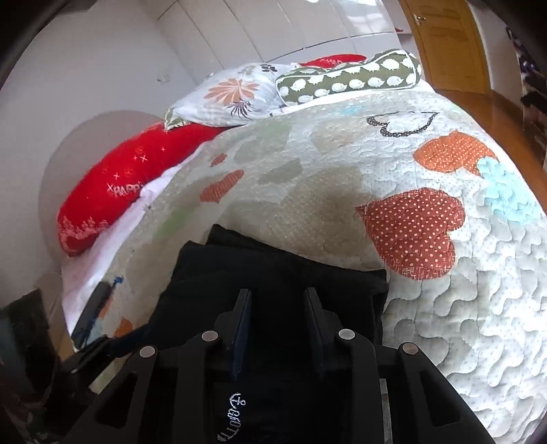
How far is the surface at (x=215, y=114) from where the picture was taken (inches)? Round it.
about 22 in
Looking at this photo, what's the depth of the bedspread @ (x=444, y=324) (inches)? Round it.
about 4 in
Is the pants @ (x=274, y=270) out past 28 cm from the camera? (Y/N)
N
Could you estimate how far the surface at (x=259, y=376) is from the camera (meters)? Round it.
about 0.11 m
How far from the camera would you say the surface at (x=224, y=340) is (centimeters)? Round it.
about 8 cm
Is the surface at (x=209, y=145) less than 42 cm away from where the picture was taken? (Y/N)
N
